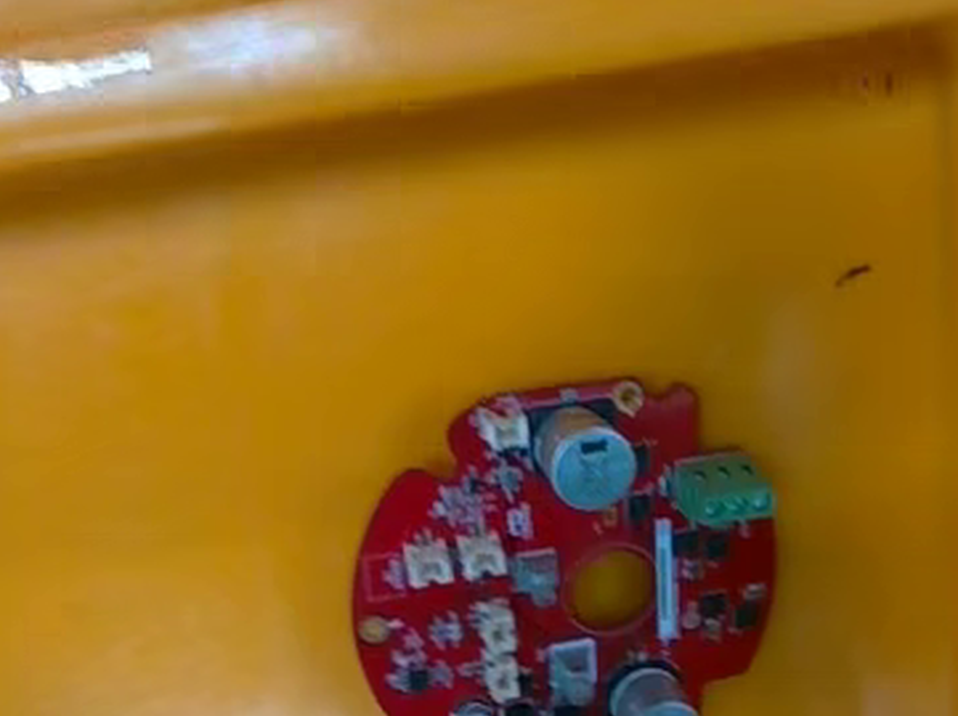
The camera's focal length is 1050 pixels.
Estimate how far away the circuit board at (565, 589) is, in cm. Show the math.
Physical span ~ 9.0 cm
Edge pixels: (355, 617), (773, 562)
Apparent span = sqrt((773 - 355)**2 + (617 - 562)**2) = 422 px
Distance = focal length * physical span / apparent span = 1050 * 9.0 / 422 = 22.4 cm
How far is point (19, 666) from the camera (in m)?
0.23
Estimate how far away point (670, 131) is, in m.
0.20
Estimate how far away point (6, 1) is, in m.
0.13
